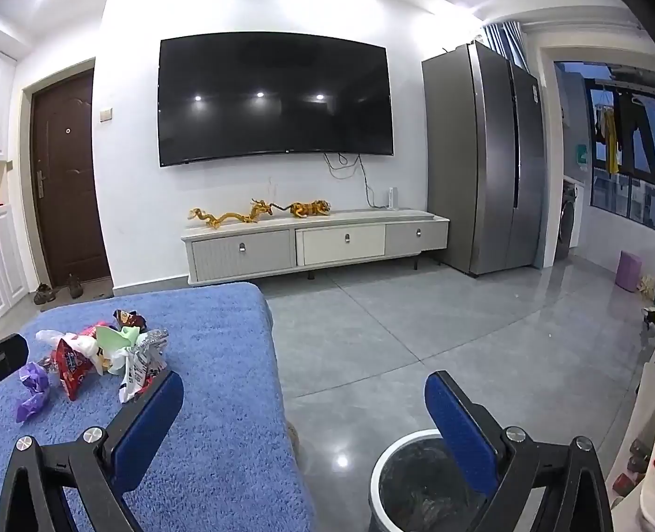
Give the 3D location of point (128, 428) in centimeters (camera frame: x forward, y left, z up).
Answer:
(6.0, 5.9, -4.8)

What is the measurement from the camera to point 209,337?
406 millimetres

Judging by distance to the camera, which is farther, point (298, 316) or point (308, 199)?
point (308, 199)

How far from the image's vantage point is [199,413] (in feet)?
0.858

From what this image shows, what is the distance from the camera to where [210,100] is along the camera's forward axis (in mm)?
1423

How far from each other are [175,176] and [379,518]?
1.867 meters

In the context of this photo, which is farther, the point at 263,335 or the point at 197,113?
the point at 197,113

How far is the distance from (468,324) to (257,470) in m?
1.404

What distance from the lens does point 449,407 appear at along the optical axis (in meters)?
0.088

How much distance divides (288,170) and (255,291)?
4.672 feet

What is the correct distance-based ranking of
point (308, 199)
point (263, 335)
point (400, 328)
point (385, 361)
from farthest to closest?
point (308, 199)
point (400, 328)
point (385, 361)
point (263, 335)

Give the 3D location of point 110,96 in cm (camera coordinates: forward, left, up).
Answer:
(119.2, 133.4, 113.7)

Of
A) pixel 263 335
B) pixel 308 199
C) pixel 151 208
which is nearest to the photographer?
pixel 263 335

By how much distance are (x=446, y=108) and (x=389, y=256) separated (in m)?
1.264

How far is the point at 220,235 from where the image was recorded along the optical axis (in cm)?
149.4

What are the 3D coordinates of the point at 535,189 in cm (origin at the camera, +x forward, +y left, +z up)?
(194.4, -180.9, 70.3)

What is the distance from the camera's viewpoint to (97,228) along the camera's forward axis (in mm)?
1856

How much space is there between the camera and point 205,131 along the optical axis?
1479 millimetres

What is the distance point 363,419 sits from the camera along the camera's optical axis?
80.8 centimetres

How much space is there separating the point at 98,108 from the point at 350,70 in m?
1.703

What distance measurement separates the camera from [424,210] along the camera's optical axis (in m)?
2.327

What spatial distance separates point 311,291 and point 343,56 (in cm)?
165.1

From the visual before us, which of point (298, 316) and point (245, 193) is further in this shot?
point (245, 193)
